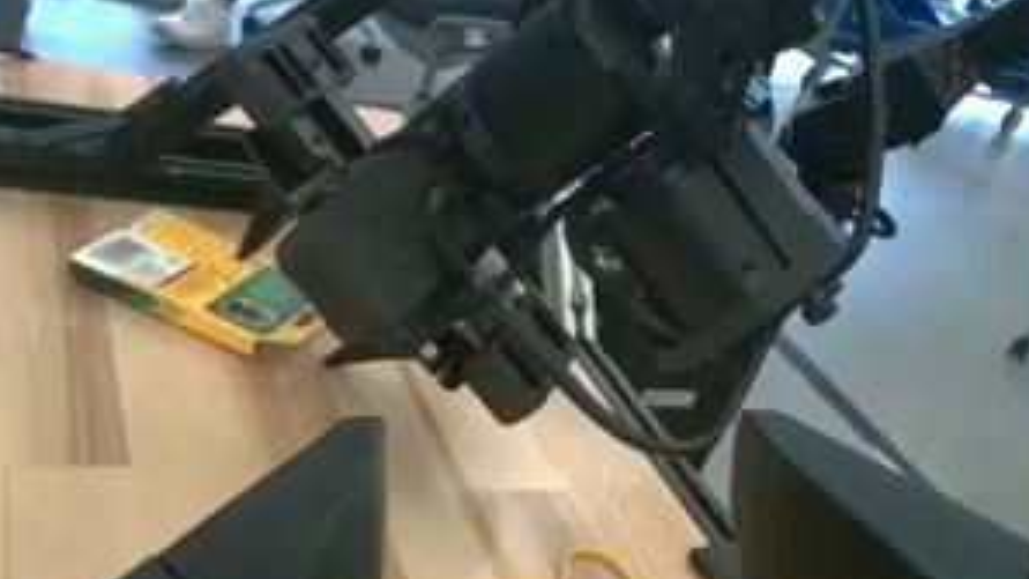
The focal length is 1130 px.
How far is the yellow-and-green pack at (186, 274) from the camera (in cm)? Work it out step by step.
Physical size ≈ 11.4 cm
Edge pixels: (100, 237), (316, 332)
Size in pixels = √((316 − 100)² + (332 − 237)²) = 236 px
Distance = focal length × physical size ÷ size in pixels = 1130 × 11.4 ÷ 236 = 54.6 cm
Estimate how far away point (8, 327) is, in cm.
46.6
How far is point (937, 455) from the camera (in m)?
2.37
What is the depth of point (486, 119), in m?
0.39
